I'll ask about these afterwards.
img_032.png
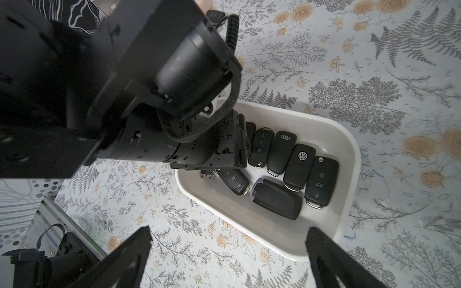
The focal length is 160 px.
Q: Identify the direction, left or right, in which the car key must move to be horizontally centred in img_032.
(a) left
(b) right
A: a
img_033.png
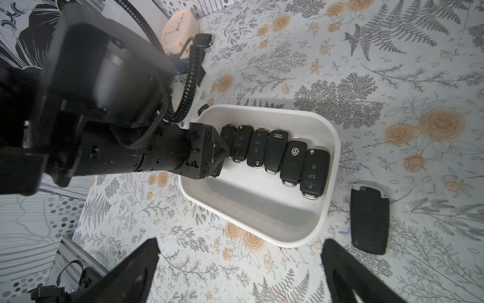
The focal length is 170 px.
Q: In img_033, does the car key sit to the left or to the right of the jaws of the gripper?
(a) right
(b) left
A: a
